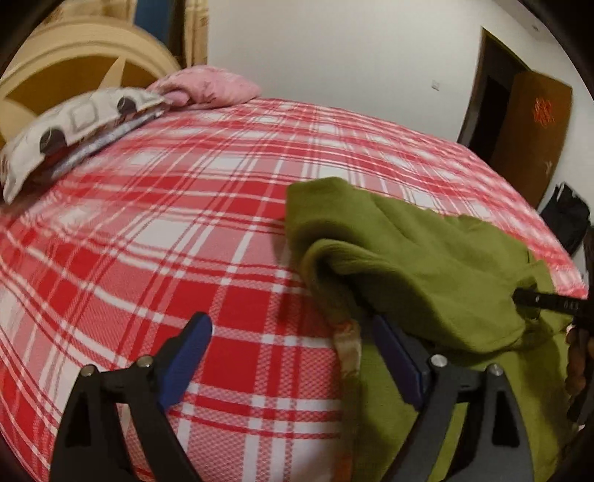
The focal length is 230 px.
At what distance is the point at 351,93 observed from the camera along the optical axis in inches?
58.80

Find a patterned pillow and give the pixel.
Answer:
[56, 137]

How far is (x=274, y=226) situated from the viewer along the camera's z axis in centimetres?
22.0

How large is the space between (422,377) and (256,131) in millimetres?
519

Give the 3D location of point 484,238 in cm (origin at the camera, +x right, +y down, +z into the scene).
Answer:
(28.2, -2.1, 23.9)

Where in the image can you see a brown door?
(531,137)

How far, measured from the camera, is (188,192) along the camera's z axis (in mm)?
249

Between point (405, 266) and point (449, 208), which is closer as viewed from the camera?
point (405, 266)

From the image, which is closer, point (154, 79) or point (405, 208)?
point (405, 208)

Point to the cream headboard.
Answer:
(74, 59)

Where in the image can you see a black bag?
[564,215]

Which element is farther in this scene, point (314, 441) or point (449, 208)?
point (449, 208)

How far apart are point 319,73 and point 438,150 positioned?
4.220 feet

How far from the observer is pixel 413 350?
0.078 metres

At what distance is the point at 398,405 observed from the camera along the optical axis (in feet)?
0.320

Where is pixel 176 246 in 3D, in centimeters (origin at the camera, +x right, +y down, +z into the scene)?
(-10.0, -0.5, 18.3)

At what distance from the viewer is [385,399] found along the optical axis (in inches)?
3.98

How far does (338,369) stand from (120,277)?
0.178 m

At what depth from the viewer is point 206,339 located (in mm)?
108

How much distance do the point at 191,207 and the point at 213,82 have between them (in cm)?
80.8

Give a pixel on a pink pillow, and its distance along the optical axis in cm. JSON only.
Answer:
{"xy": [208, 85], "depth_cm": 65.5}

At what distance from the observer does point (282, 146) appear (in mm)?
378
